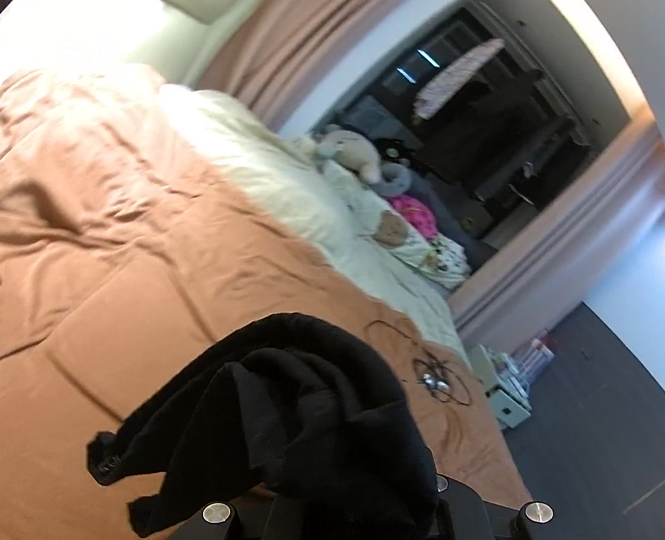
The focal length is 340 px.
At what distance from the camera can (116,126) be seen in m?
0.552

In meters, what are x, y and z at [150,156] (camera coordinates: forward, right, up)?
(0.674, -0.421, 0.275)

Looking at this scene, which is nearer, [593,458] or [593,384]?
[593,458]

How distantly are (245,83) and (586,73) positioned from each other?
194.3 cm

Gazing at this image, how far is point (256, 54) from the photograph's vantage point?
129.7cm

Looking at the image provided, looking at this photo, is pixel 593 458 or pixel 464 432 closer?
pixel 464 432

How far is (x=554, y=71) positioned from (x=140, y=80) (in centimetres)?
229.5

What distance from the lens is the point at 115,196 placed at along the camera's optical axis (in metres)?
0.524

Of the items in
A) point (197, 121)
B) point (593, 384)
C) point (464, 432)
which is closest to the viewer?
point (464, 432)

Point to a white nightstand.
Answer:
(503, 401)

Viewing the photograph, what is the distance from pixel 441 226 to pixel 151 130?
160.7 centimetres

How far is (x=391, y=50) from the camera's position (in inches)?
53.11

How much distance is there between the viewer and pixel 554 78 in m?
1.670

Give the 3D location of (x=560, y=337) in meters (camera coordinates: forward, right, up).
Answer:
(1.780, 1.443, -0.383)

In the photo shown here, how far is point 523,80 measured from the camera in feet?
5.125

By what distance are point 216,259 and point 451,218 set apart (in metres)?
1.579

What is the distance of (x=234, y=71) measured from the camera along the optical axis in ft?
4.343

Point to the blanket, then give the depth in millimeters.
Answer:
(95, 275), 432 millimeters

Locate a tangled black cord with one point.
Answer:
(438, 379)

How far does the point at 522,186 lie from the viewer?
6.405 feet
